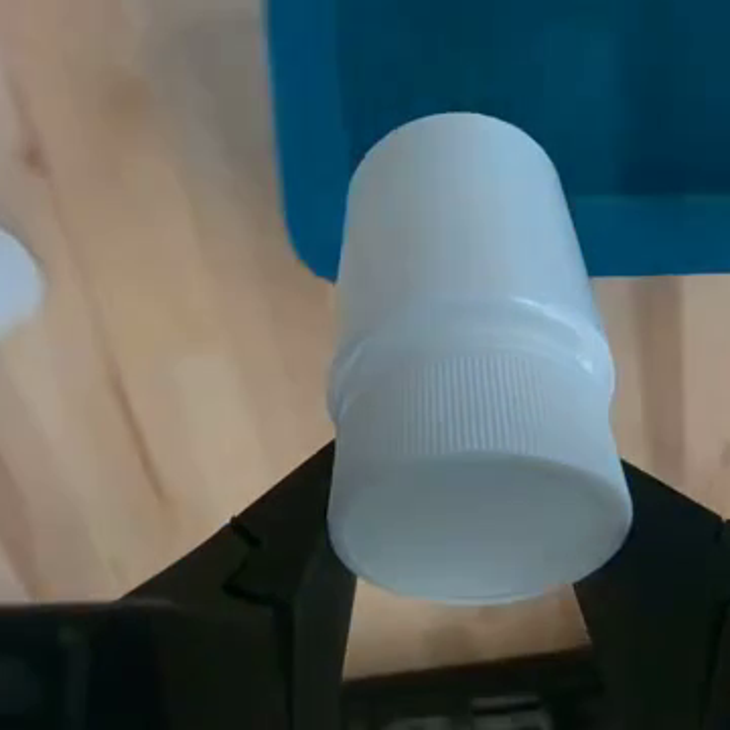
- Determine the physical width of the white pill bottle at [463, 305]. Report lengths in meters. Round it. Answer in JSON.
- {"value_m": 0.04}
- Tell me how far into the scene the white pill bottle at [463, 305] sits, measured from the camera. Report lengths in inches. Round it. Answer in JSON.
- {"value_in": 3}
